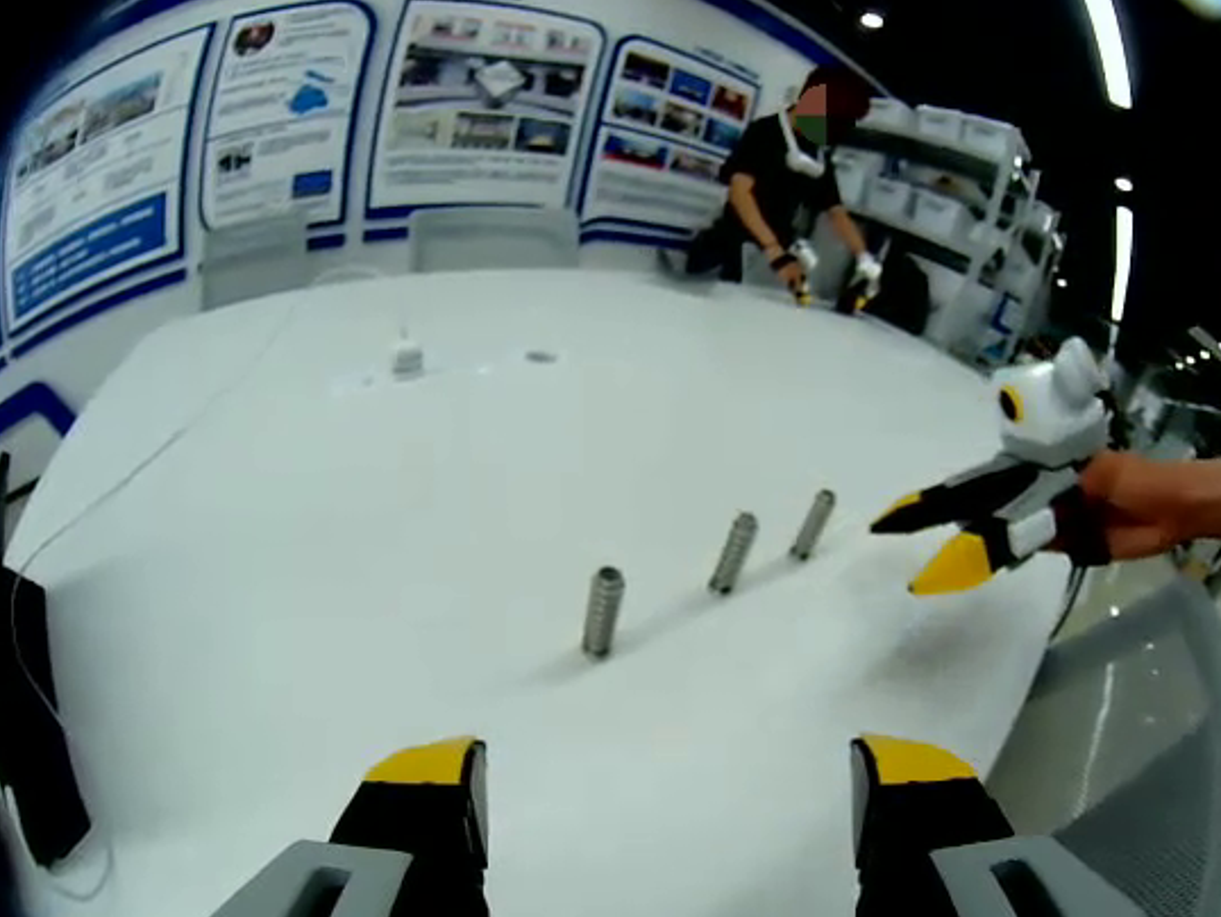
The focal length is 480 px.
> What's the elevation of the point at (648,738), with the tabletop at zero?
0.000 m
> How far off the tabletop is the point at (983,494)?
0.104 m
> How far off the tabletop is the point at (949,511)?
0.084 m
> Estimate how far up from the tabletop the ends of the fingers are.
0.099 m
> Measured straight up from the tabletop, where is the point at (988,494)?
0.106 m
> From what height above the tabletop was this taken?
0.213 m
